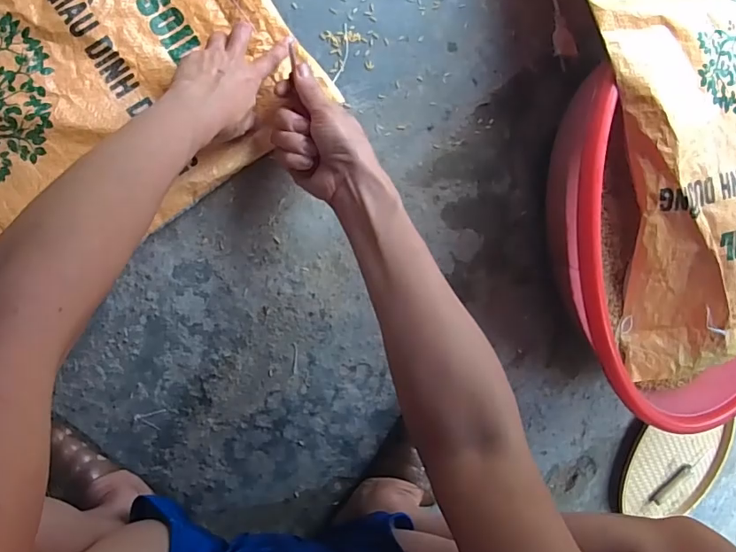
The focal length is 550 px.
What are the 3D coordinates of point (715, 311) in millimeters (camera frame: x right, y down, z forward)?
(382, 29, 500)

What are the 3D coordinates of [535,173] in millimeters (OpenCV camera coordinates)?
(188, -111, 573)

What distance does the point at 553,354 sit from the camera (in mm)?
622

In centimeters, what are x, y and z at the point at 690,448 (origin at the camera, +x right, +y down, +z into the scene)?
(53.8, 25.4, 73.6)

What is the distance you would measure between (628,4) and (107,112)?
48.4cm

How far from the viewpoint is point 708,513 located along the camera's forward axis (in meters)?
0.818

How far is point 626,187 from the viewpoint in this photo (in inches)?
20.45

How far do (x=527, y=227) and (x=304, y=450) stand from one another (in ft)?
1.116

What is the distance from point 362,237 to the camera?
413 mm

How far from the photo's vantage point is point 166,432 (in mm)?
510

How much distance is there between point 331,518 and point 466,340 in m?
0.328

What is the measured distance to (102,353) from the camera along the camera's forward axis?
18.63 inches

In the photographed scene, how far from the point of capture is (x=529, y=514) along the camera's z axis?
0.273 metres

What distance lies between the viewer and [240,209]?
0.492 m

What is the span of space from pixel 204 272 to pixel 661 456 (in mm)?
704

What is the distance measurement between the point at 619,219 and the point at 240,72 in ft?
1.285

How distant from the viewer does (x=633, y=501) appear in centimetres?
71.7

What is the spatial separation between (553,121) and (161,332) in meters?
0.473
